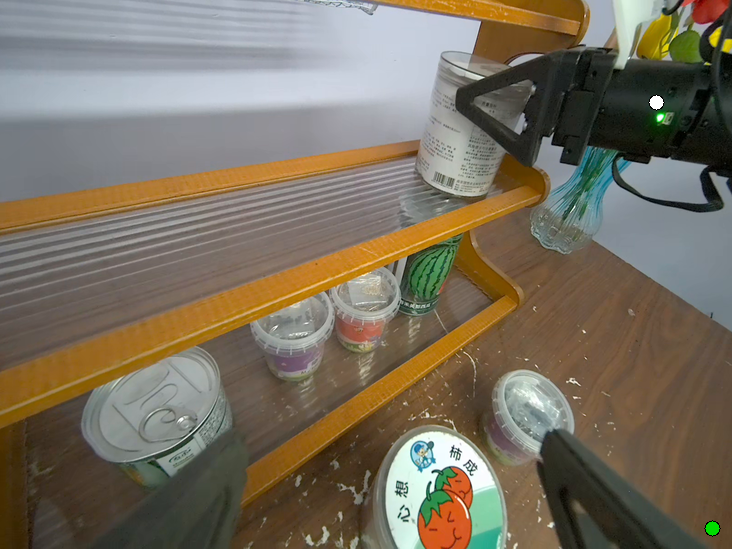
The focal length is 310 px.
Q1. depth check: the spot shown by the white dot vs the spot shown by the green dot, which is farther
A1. spot shown by the green dot

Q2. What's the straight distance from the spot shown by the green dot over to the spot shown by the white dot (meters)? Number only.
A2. 0.370

